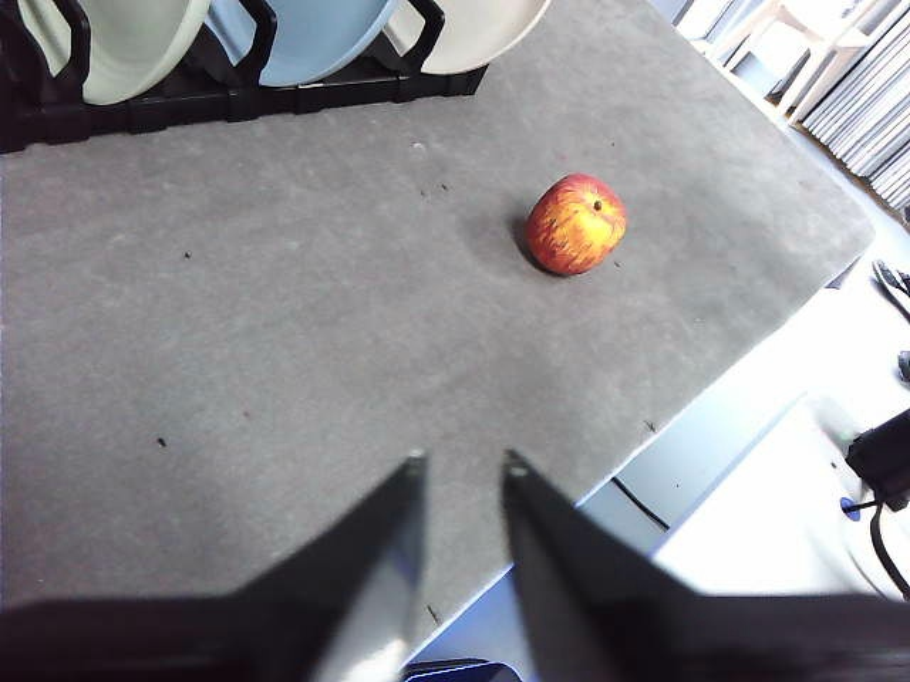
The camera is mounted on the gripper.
**Question:** Give me the side offset to the apple, measured from the fingertips. Give it in millimeters.
**Answer:** right by 82

**Question:** Sideways move to line up with the blue plate at (x=320, y=36), please. Give it in millimeters.
**Answer:** left by 101

**Question:** Along the approach direction, how far must the gripper still advance to reach the blue plate at (x=320, y=36) (millimeters)? Just the number.
**Answer:** 384

**Question:** End effector frame, image vertical: up or down toward the blue plate at (x=320, y=36)?
**Answer:** up

**Question:** Estimate how much forward motion is left before the fingertips come level with the apple. Give it in millimeters. Just the number.
**Answer:** 360

